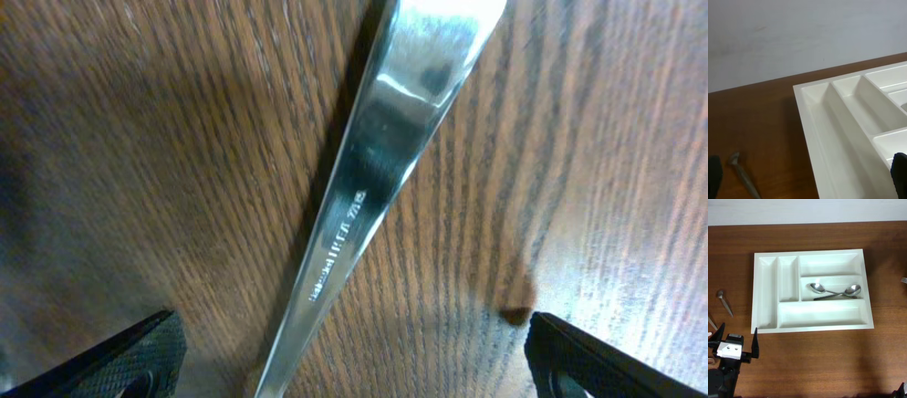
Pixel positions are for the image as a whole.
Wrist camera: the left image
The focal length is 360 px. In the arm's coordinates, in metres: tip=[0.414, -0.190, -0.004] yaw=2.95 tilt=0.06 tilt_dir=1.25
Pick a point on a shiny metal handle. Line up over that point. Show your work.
Shiny metal handle: at (365, 199)
Spot straight below the gripper: (350, 319)
Gap right in the picture ≈ 0.004 m
Gap up in the picture ≈ 0.038 m
Picture right, in the arm's axes = (cos(yaw), sin(yaw)) = (cos(2.95), sin(2.95)) = (-0.982, 0.190)
Picture up, in the arm's axes = (-sin(yaw), cos(yaw)) = (-0.190, -0.982)
Move = gap right * picture right + gap up * picture up = 0.004 * (-0.982, 0.190) + 0.038 * (-0.190, -0.982) = (-0.011, -0.037) m
New position = tip + move = (0.414, -0.190) + (-0.011, -0.037) = (0.403, -0.227) m
Length of the move = sqrt((-0.011)^2 + (-0.037)^2) = 0.039 m
Lined up already (within 0.02 m)? 0.039 >= 0.02, so no
